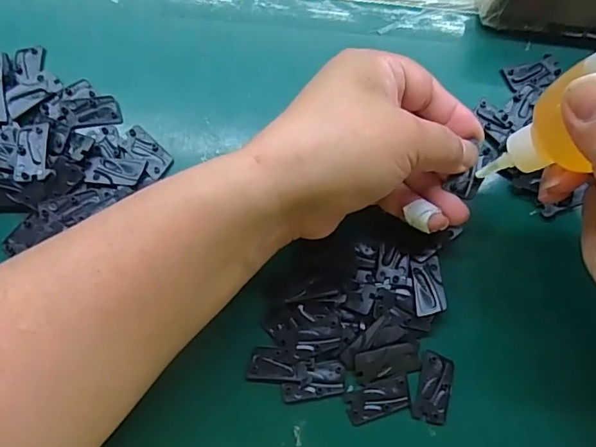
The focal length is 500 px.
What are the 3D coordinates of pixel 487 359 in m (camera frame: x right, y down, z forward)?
(0.102, 0.073, 0.269)

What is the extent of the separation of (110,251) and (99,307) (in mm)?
24

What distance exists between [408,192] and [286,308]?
9.0cm

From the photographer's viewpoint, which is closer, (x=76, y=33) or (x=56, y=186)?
(x=56, y=186)

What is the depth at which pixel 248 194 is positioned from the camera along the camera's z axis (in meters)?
0.207

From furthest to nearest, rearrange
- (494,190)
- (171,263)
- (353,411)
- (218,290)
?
(494,190)
(353,411)
(218,290)
(171,263)

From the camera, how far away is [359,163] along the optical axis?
21.2cm

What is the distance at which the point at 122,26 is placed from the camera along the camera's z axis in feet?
1.025

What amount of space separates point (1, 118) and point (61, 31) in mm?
67

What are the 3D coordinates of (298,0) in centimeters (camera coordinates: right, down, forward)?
(0.1, -14.0, 31.7)

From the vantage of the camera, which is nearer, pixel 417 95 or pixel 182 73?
pixel 417 95

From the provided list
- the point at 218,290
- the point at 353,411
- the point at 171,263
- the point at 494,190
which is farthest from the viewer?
the point at 494,190

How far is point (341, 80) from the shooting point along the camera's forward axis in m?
0.222

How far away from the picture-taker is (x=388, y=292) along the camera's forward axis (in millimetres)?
271

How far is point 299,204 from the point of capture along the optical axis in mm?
216

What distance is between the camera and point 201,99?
304mm

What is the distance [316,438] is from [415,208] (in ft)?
0.425

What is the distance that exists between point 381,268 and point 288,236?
6.6cm

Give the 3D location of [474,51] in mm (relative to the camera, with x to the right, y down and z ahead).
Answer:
(112, -109, 318)

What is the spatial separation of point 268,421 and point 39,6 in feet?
0.941

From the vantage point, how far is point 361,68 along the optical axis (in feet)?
0.750

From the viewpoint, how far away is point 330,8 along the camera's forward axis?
1.032 ft

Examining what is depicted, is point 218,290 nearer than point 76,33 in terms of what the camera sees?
Yes
